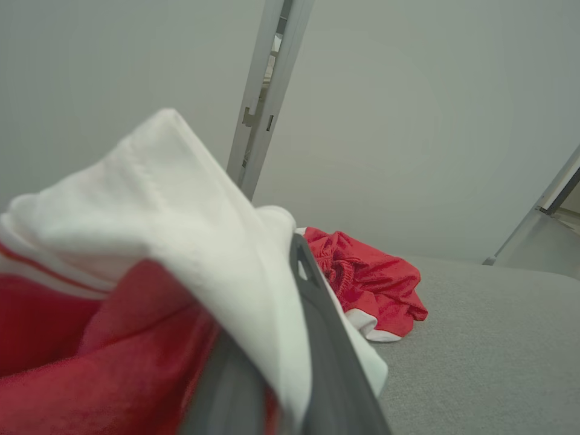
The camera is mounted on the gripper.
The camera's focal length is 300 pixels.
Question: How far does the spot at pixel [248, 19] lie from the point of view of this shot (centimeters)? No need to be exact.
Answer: 57

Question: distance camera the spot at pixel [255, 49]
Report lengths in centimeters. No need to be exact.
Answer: 60

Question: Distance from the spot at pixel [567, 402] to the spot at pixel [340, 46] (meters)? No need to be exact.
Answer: 0.68

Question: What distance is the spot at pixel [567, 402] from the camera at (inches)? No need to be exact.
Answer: 13

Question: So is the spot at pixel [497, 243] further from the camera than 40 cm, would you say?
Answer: Yep

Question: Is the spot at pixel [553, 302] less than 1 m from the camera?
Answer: Yep

